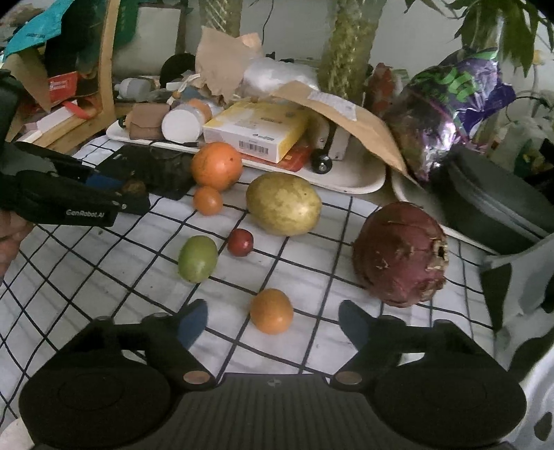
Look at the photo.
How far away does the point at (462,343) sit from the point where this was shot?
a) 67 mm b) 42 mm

a) 67 mm

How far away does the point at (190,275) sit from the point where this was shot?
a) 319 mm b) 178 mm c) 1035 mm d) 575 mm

b) 178 mm

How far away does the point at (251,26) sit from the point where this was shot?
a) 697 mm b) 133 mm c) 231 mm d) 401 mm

a) 697 mm

